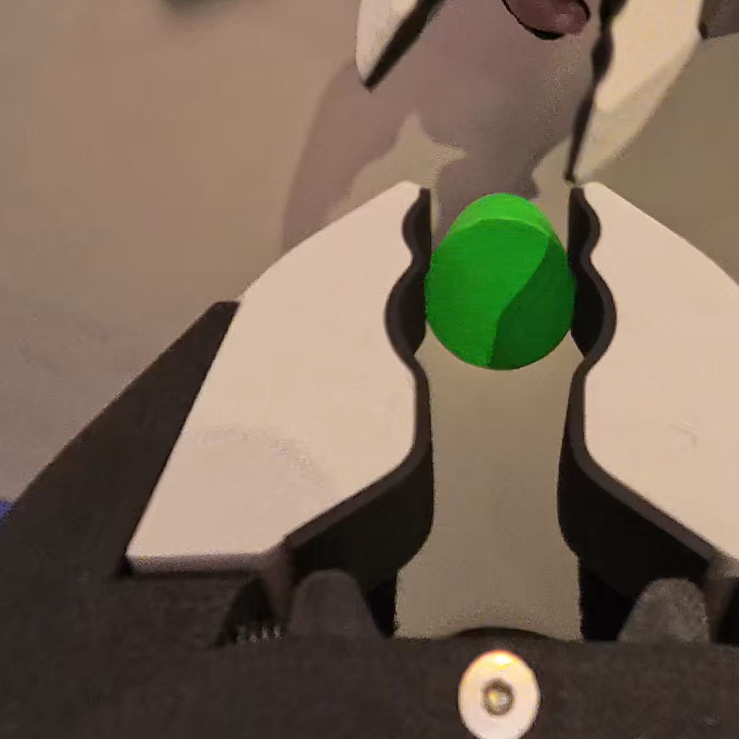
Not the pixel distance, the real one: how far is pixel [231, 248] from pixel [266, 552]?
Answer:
Approx. 0.276m.
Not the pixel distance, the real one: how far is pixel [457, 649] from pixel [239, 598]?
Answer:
Approx. 0.022m.
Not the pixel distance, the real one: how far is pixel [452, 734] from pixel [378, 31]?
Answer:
Approx. 0.163m.
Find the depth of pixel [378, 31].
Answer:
Approx. 0.167m.
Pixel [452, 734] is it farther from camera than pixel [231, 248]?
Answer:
No.
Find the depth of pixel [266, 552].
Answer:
Approx. 0.071m.
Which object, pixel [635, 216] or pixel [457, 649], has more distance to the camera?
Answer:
Pixel [635, 216].
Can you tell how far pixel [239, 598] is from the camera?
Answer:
Approx. 0.069m.
